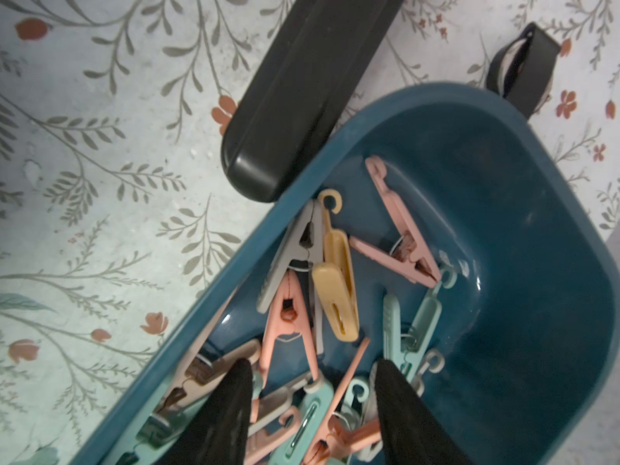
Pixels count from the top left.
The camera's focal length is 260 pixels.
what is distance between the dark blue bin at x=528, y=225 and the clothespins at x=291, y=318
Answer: Looks like 11.9 centimeters.
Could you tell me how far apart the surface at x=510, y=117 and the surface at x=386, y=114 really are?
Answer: Approximately 4.3 centimeters.
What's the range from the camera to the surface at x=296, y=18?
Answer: The camera is 9.4 centimeters from the surface at x=296, y=18.
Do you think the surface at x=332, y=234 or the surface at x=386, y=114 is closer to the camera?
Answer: The surface at x=386, y=114 is closer.
